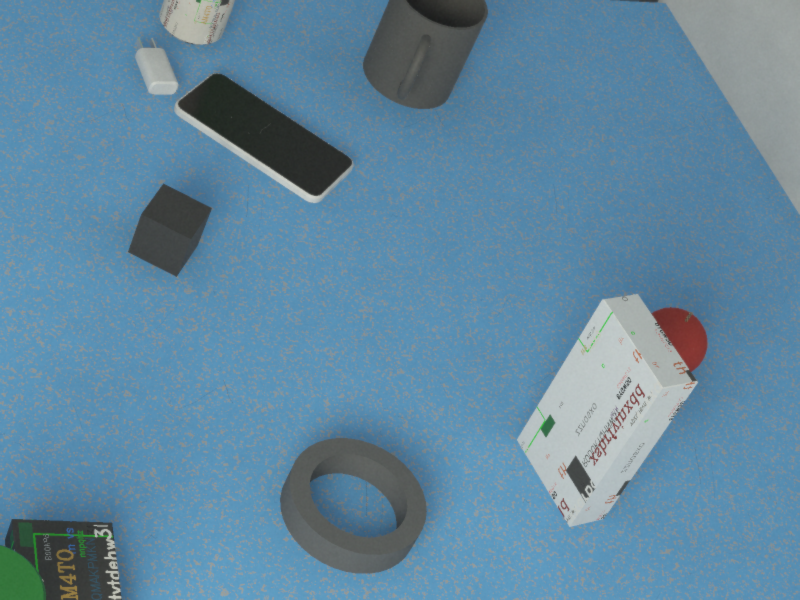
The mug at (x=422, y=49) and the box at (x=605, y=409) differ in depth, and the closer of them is the box.
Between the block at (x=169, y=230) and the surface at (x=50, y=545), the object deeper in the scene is the block at (x=169, y=230).
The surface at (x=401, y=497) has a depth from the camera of 143 cm.
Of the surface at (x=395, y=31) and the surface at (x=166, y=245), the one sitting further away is the surface at (x=395, y=31).
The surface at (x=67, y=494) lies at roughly 134 cm from the camera.
